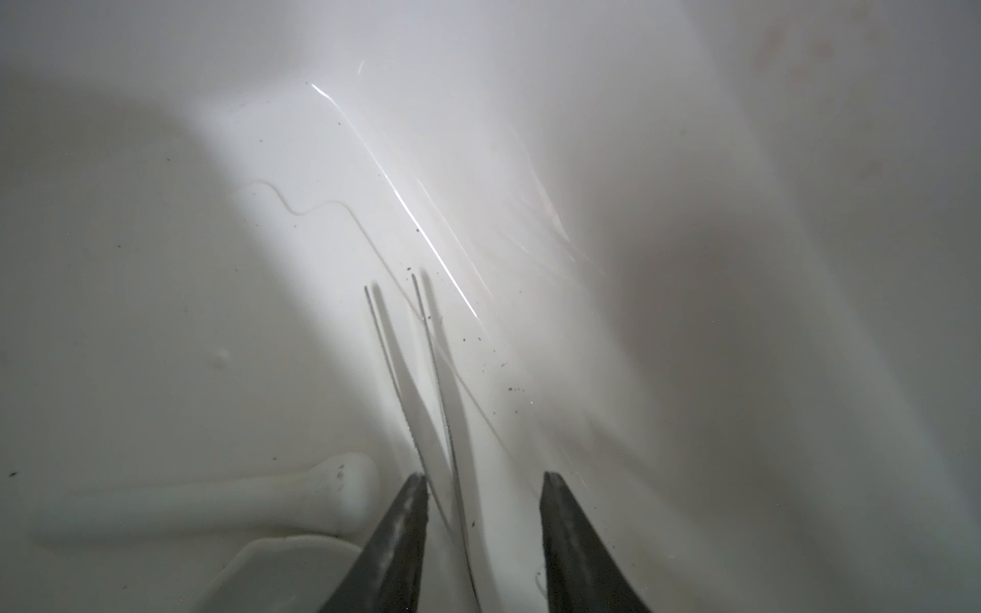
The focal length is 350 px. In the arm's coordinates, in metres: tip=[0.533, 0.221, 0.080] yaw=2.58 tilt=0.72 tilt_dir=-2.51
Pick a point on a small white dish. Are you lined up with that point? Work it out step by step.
Small white dish: pixel (284, 575)
Where the gripper would land, going straight down: (441, 456)
Offset right in the picture ~ -0.052 m
Offset up in the picture ~ -0.026 m
Picture right, in the arm's axes = (cos(yaw), sin(yaw)) = (cos(2.58), sin(2.58)) = (-0.846, 0.533)
Picture up, in the arm's axes = (-sin(yaw), cos(yaw)) = (-0.533, -0.846)
Move = offset right * picture right + offset up * picture up = -0.052 * (-0.846, 0.533) + (-0.026) * (-0.533, -0.846) = (0.058, -0.006) m
Target = tip + move = (0.533, 0.221) + (0.058, -0.006) = (0.591, 0.215) m
Length of the move = sqrt(0.058**2 + (-0.006)**2) = 0.058 m
Lined up (within 0.02 m)? 0.058 >= 0.02, so no
